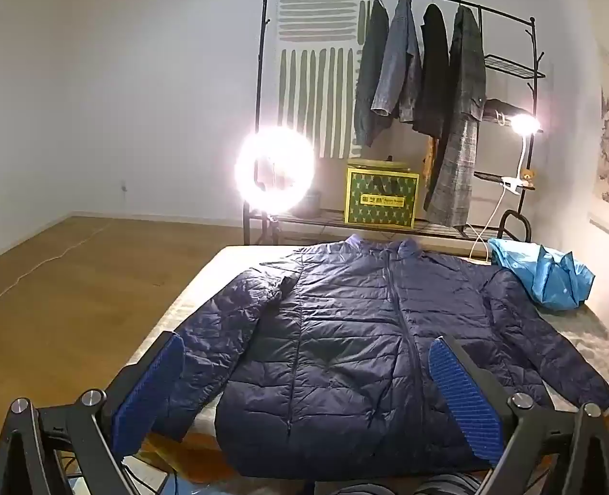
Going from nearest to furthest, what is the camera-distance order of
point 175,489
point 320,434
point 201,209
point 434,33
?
point 320,434, point 175,489, point 434,33, point 201,209

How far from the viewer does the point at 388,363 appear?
1.404ft

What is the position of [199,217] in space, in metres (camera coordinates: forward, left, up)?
(1.948, 0.718, 0.210)

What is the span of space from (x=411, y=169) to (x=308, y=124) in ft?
1.866

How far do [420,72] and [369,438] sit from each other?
119.6 centimetres

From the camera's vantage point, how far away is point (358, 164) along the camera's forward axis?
1369mm

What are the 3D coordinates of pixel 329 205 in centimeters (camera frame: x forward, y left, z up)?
(149.8, -12.7, 21.3)

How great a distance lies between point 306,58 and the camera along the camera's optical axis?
1.170m

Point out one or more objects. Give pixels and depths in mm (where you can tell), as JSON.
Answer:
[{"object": "wooden floor", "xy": [39, 314]}, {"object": "navy quilted puffer jacket", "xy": [351, 343], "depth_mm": 492}]

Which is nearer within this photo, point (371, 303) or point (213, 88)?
point (371, 303)

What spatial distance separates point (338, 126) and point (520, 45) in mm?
1144

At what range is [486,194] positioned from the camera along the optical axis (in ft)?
5.067

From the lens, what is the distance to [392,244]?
2.941 feet

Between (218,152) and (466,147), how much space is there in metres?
1.390

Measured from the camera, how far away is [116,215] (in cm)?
209.6

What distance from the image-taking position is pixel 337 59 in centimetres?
114.4

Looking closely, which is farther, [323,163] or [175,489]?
[323,163]

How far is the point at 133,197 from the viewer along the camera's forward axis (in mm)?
2001
